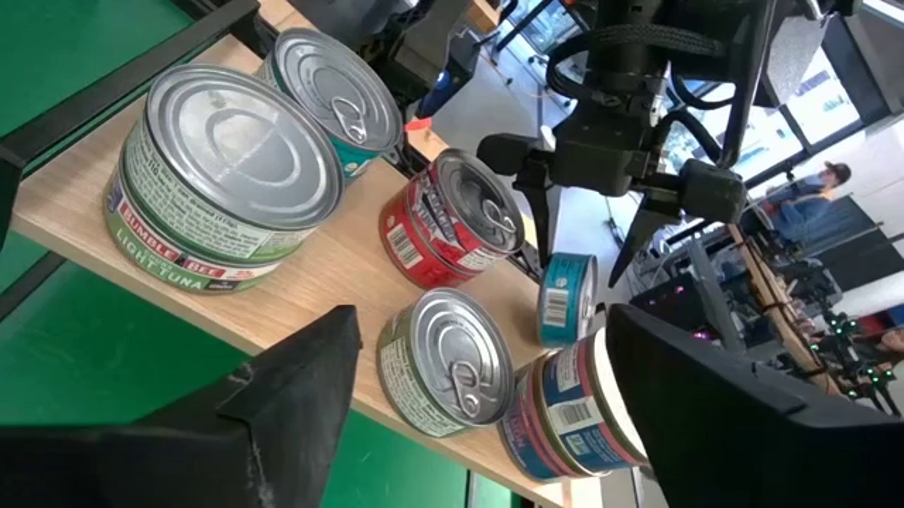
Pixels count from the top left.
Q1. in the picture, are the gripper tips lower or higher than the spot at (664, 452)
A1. Higher

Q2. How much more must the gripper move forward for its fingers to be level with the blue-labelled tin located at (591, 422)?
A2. Approximately 119 millimetres

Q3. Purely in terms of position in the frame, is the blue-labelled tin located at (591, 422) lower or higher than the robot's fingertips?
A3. Lower

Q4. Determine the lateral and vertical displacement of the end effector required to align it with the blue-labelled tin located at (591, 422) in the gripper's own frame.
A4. 71 millimetres to the right / 131 millimetres down

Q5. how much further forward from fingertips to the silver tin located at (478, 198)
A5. Approximately 216 millimetres

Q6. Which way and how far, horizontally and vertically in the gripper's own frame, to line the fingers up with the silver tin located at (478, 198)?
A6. 8 millimetres to the right / 22 millimetres down

